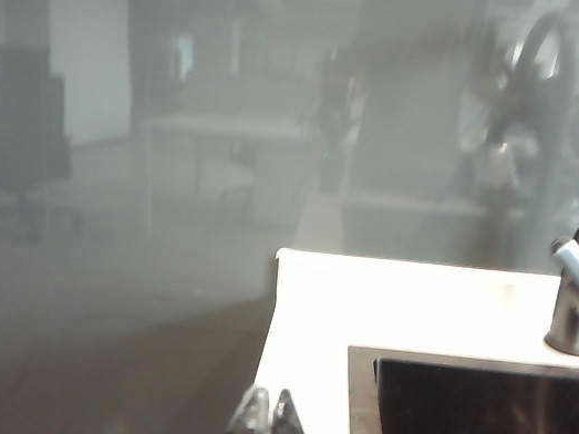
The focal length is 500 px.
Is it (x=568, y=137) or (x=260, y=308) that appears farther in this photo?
(x=260, y=308)

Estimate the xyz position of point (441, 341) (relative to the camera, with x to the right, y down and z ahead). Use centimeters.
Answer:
(17.0, 14.0, 55.8)

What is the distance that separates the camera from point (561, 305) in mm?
538

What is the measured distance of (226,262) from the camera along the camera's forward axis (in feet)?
2.139

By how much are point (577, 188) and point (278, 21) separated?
1.324 ft

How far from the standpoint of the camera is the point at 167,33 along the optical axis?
584 millimetres

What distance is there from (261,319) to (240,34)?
35.5 centimetres

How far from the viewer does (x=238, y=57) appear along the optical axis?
0.583 metres

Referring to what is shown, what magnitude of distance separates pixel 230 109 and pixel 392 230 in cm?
24.7

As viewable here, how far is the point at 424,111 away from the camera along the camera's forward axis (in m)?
0.579

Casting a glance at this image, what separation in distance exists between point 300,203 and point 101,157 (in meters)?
0.250

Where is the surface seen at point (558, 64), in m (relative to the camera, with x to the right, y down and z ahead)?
(0.304, -0.172, 0.550)

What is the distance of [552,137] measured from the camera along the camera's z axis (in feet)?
1.875

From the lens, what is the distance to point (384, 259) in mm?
629

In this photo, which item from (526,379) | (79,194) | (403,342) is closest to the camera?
(526,379)

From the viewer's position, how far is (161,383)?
0.704 metres

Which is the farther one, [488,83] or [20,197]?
[20,197]

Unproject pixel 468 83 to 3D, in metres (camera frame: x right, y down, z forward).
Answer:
(0.207, -0.154, 0.566)

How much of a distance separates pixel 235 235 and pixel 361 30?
0.950 feet

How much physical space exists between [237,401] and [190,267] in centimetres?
19.9

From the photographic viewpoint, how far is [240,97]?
0.596 m

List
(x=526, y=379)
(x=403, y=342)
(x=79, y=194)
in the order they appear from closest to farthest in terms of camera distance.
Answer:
(x=526, y=379), (x=403, y=342), (x=79, y=194)

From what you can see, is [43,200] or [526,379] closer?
[526,379]
